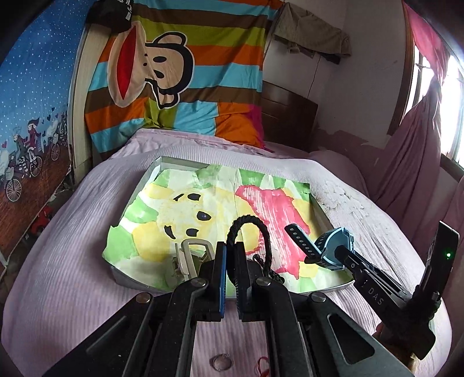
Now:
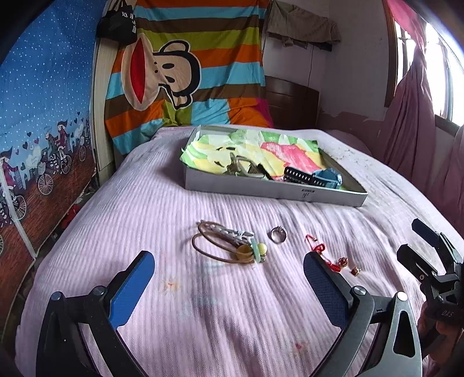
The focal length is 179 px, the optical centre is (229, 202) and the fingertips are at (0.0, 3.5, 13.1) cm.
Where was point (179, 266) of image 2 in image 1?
out of view
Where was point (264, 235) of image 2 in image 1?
[204, 364]
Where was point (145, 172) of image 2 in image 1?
[73, 251]
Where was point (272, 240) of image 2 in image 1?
[214, 368]
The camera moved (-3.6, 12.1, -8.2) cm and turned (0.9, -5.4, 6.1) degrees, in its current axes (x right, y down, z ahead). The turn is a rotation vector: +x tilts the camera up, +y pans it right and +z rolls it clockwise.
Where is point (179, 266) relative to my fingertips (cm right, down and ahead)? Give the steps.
In image 1: out of view, so can't triangulate
Depth by eye ~ 13.9 cm
Right of the camera ~ -4.2 cm
Down from the camera ~ 5.4 cm
Offset = (right, down, depth) - fingertips = (-4.2, 5.4, 13.9) - (0.0, 3.5, 13.1) = (-4.2, 1.9, 0.8) cm
Would the fingertips close on that exact spot? no
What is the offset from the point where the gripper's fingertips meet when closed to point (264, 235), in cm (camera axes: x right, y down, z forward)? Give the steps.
In image 1: (204, 364)
Lens distortion: too large to triangulate
Depth by eye ~ 19.7 cm
Right of the camera ~ 4.0 cm
Down from the camera ~ 3.8 cm
Offset = (right, down, depth) - fingertips = (4.0, 3.8, 19.7) - (0.0, 3.5, 13.1) = (4.0, 0.3, 6.6) cm
Would the fingertips close on that exact spot? no
